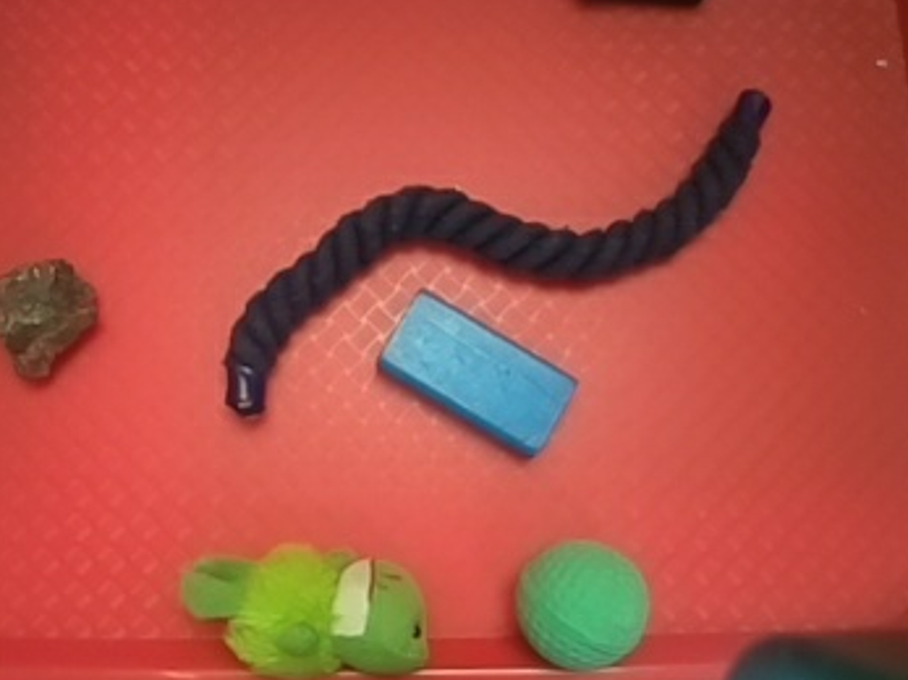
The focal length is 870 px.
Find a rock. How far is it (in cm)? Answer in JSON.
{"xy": [37, 317], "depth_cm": 26.7}
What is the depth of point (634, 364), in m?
0.292
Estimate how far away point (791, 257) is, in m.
0.296
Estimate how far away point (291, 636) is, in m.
0.248
